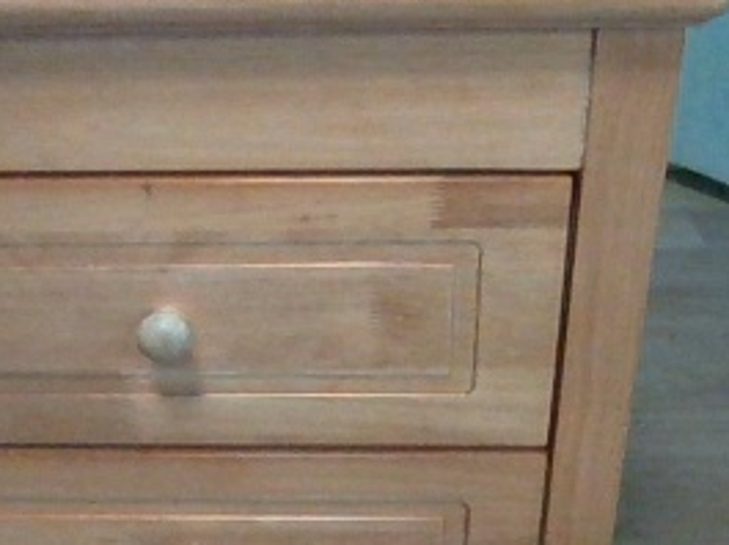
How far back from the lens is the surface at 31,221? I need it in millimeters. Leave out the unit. 485
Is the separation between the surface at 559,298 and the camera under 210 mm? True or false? false
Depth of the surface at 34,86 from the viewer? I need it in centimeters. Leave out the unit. 45.7
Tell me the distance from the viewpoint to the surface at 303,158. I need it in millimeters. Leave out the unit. 471
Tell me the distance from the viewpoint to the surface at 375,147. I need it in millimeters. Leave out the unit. 468
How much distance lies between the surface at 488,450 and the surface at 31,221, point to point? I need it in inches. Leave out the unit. 9.6
